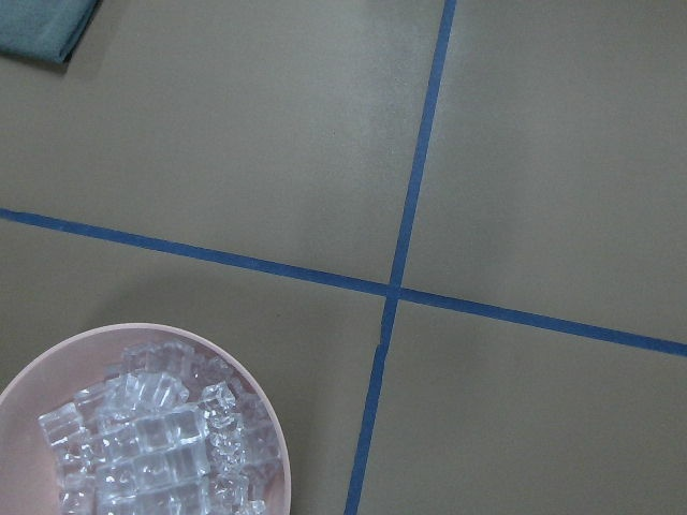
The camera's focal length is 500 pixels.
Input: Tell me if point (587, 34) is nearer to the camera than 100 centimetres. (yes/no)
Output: yes
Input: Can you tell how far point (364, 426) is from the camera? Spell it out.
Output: forty centimetres
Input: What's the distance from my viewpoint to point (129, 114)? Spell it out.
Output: forty-four centimetres
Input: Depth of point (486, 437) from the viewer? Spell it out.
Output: thirty-nine centimetres
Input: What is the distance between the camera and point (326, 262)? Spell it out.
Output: forty-two centimetres
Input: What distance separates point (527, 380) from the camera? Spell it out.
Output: forty centimetres
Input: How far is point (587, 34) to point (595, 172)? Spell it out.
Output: thirteen centimetres
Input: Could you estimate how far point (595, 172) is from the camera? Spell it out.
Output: forty-two centimetres
